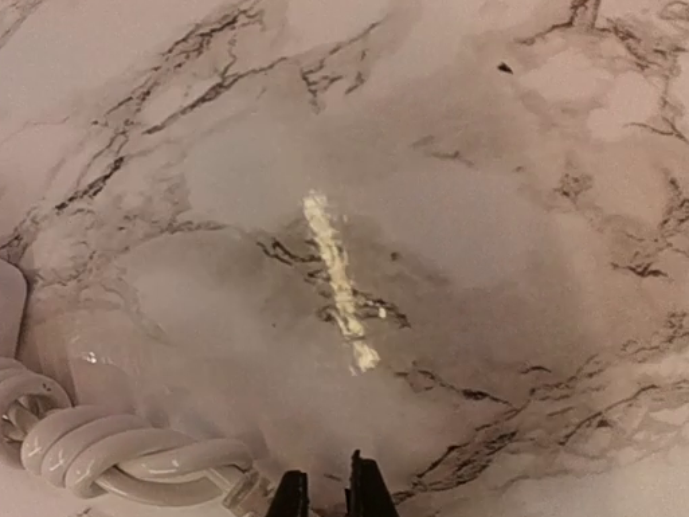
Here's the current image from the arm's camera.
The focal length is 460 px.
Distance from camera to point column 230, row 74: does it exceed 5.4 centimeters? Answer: yes
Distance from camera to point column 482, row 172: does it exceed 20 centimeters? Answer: no
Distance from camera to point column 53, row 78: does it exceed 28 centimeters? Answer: no
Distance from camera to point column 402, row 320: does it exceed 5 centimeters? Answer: yes
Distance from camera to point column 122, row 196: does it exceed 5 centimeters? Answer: yes
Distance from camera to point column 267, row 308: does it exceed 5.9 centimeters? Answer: yes
